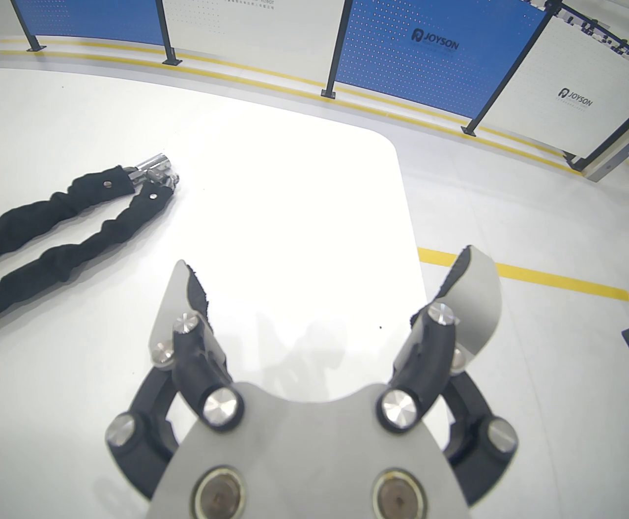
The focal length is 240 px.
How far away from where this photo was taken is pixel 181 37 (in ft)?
6.155

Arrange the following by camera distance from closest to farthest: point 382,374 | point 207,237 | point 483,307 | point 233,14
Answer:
point 483,307, point 382,374, point 207,237, point 233,14

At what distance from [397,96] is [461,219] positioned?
1.426m

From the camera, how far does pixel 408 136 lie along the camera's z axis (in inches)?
78.57

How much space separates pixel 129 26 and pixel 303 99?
64.82 inches

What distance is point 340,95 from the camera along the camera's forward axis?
7.125 ft

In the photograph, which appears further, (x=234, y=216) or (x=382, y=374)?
(x=234, y=216)

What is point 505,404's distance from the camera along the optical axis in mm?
905

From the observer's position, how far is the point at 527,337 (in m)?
1.088

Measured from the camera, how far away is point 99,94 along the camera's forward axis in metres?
0.354

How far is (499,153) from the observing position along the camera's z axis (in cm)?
212.2

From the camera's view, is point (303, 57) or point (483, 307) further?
point (303, 57)

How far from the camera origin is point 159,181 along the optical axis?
10.14 inches

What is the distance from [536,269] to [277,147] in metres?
1.725

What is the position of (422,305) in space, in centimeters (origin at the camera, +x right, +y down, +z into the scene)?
(10.9, 5.7, 23.4)

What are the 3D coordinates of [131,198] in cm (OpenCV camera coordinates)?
(-20.0, -5.6, 25.0)

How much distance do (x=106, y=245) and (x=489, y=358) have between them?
4.441ft
